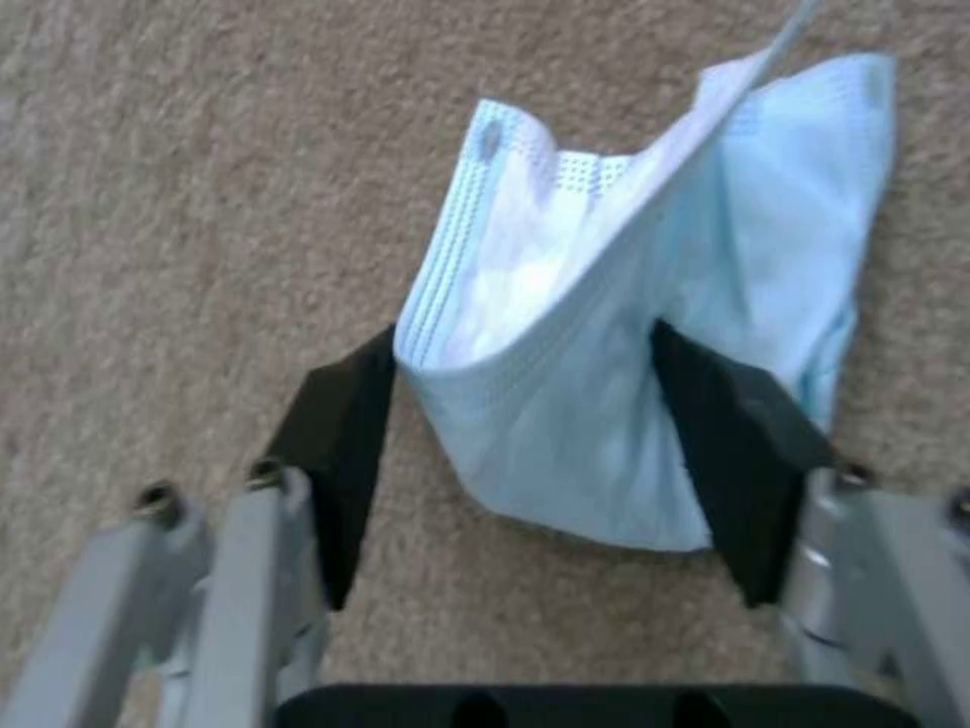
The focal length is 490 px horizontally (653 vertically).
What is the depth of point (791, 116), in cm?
11.3
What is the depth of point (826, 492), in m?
0.074
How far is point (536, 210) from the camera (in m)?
0.125
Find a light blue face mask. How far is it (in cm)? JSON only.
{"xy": [725, 231], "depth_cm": 11.6}
